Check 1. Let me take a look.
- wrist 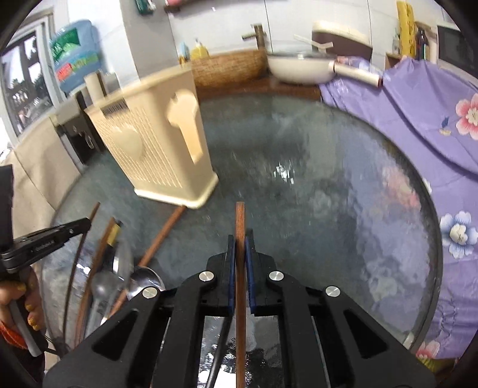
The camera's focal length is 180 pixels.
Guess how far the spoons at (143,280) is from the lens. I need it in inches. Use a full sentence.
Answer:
The z-distance from the camera to the spoons at (143,280) is 5.5 inches.
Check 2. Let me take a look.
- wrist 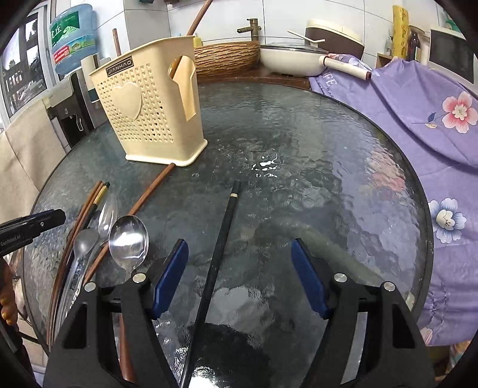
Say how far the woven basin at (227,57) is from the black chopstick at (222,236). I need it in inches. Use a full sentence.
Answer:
A string stretched from the woven basin at (227,57) to the black chopstick at (222,236) would measure 28.0 inches.
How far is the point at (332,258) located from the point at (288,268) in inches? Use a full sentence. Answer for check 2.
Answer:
A straight line from the point at (332,258) to the point at (288,268) would be 1.6 inches long.
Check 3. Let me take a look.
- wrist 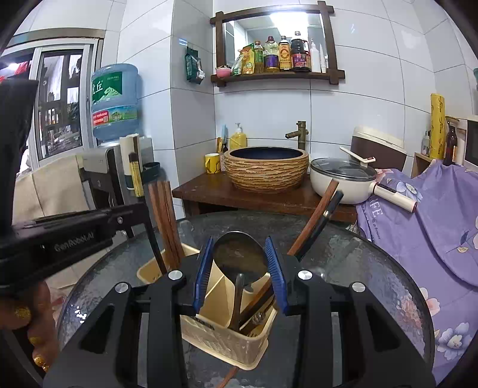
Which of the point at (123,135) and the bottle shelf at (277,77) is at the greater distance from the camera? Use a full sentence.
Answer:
When the point at (123,135) and the bottle shelf at (277,77) are compared by camera distance, the farther is the bottle shelf at (277,77).
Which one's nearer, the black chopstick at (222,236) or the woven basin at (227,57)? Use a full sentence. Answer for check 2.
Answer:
Of the woven basin at (227,57) and the black chopstick at (222,236), the one nearer the lens is the black chopstick.
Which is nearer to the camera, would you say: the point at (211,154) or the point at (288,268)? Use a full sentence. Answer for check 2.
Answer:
Between the point at (211,154) and the point at (288,268), the one that comes first in depth is the point at (288,268).
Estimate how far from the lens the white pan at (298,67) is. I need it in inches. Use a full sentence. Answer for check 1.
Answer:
The camera sees the white pan at (298,67) at a depth of 19.5 inches.
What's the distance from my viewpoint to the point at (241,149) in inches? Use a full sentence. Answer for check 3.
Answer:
The point at (241,149) appears at a camera distance of 37.2 inches.
